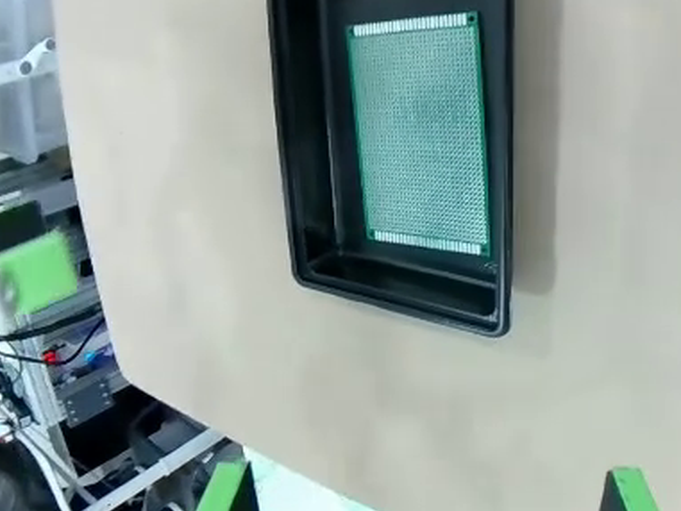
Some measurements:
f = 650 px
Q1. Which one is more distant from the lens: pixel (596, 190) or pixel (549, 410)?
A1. pixel (549, 410)

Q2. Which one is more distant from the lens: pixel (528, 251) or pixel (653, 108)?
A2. pixel (528, 251)

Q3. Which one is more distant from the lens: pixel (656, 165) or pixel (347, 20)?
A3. pixel (347, 20)

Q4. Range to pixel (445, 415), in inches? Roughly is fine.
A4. 15

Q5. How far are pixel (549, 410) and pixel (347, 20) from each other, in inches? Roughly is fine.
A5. 9

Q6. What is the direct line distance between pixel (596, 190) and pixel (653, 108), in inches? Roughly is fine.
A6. 2

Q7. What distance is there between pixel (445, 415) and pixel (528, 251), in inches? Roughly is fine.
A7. 5

